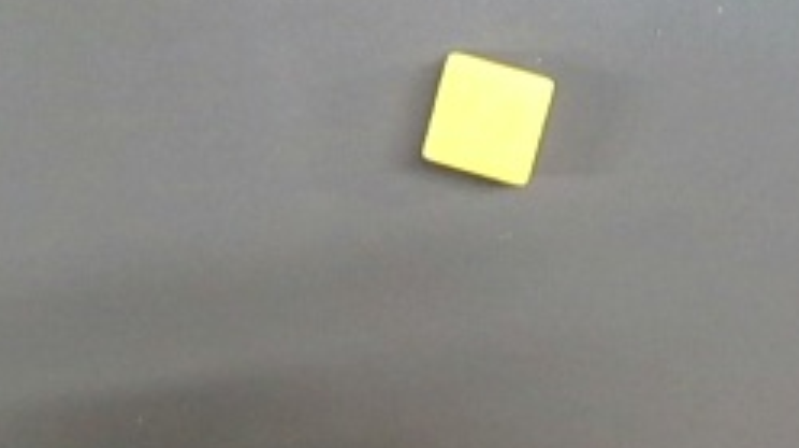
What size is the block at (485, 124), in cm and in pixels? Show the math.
True size ≈ 5.1 cm
Endpoints: (473, 172), (502, 66)
Size in the image = √((502 - 473)² + (172 - 66)²) = 110 px
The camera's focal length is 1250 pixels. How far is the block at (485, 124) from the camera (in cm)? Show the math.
Depth = focal length × true size / size in the image = 1250 × 5.1 / 110 = 58.0 cm
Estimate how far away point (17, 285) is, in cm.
62.9
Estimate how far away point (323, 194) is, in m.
0.622
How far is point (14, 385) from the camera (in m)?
0.641
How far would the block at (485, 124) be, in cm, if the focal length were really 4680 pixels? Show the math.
Depth = focal length × true size / size in the image = 4680 × 5.1 / 110 = 217.0 cm
